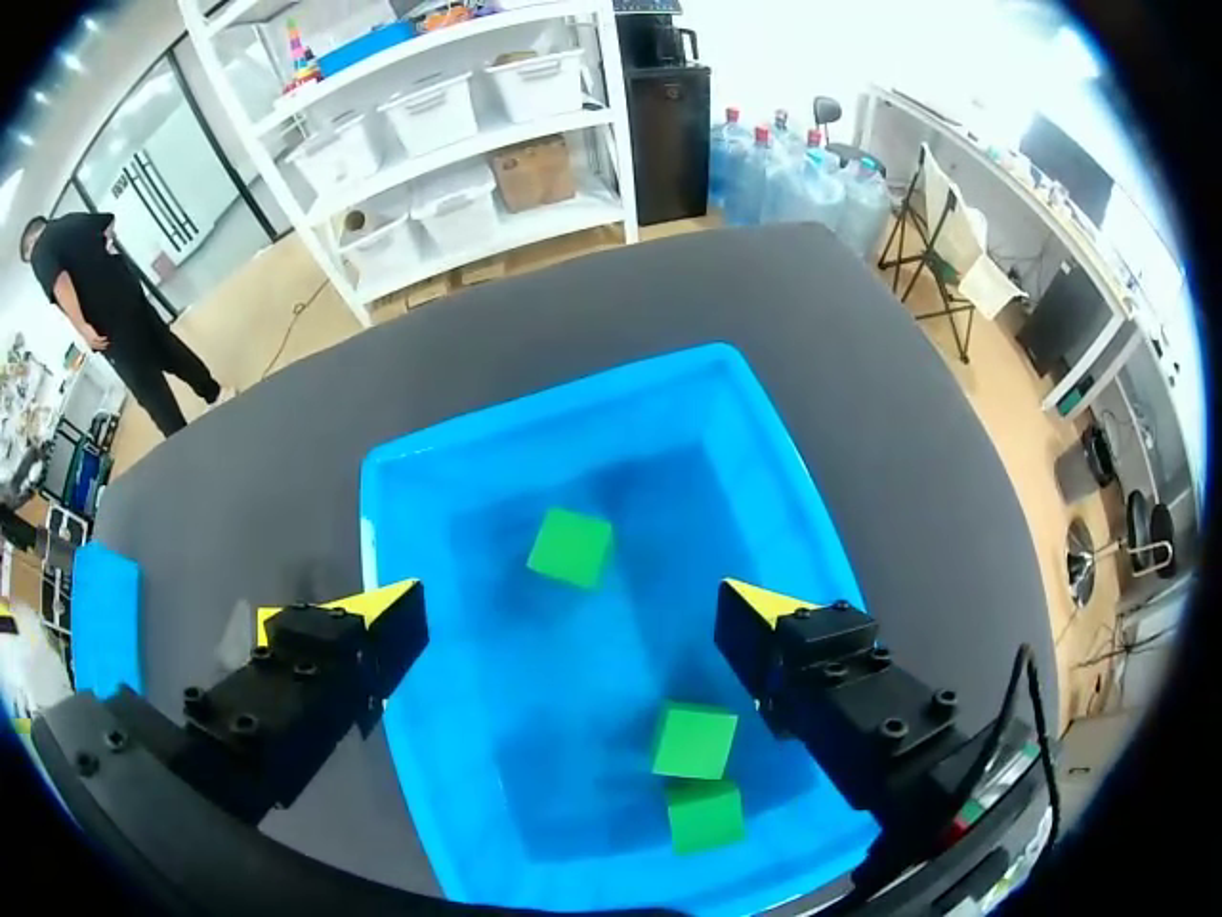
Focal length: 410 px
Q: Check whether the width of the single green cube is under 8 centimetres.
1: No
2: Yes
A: 2: Yes
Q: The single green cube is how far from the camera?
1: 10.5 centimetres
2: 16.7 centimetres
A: 2: 16.7 centimetres
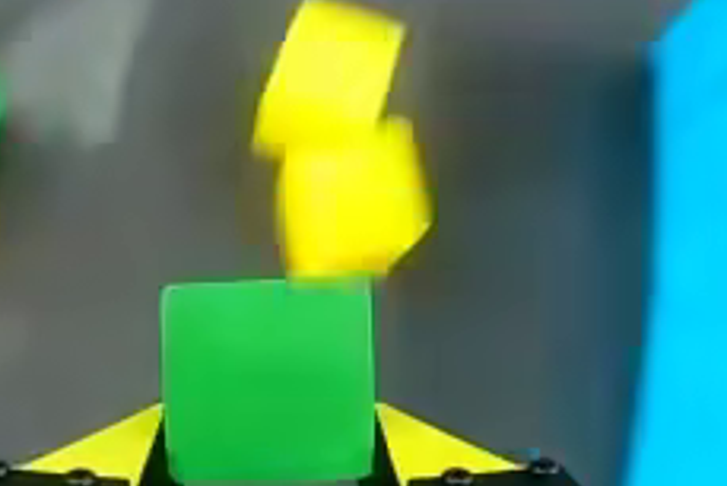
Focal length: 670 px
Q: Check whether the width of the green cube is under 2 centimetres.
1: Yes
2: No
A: 2: No
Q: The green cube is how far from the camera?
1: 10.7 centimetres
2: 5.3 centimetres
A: 1: 10.7 centimetres
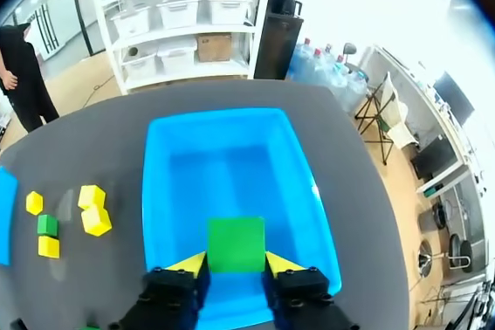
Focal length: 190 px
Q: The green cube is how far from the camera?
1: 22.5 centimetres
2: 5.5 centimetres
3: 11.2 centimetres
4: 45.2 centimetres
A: 3: 11.2 centimetres
